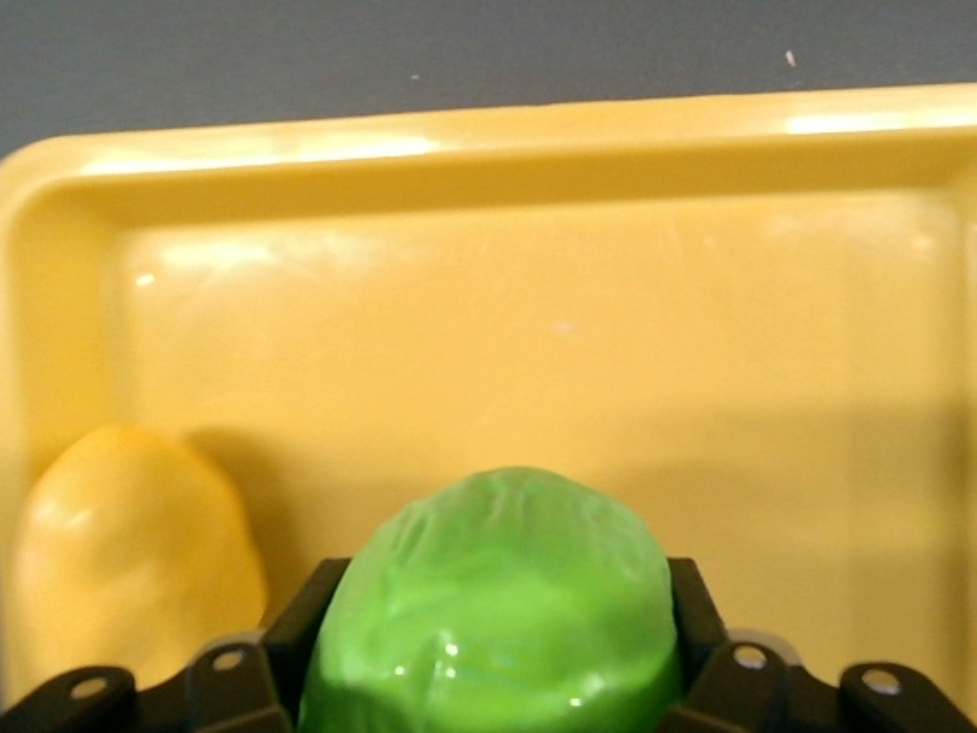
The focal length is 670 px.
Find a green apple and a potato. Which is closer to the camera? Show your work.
Green apple: pixel (496, 615), depth ~ 10.6 cm
Potato: pixel (133, 544), depth ~ 16.3 cm
Depths: 10.6 < 16.3
Answer: green apple
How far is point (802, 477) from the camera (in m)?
0.219
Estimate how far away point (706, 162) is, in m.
0.201
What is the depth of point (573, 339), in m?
0.219
